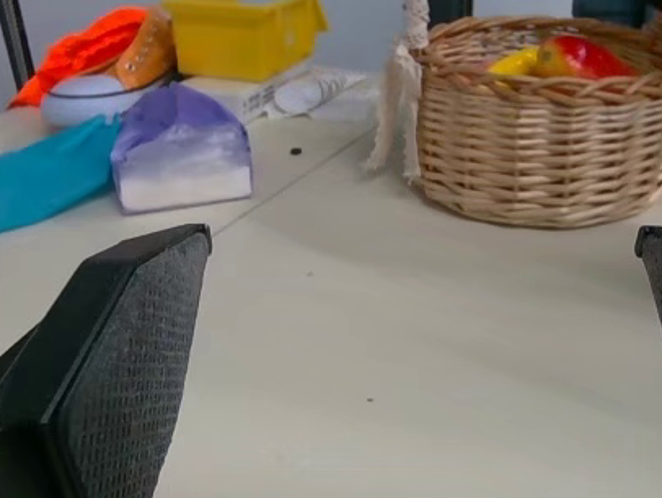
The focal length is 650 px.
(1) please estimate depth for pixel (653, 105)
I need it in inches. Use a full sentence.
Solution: Pixel (653, 105) has a depth from the camera of 15.0 in.
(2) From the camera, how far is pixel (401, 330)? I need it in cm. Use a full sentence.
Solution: The range from the camera to pixel (401, 330) is 32.4 cm.
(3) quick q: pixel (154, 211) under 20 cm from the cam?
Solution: no
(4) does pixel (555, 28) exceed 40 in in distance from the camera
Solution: no
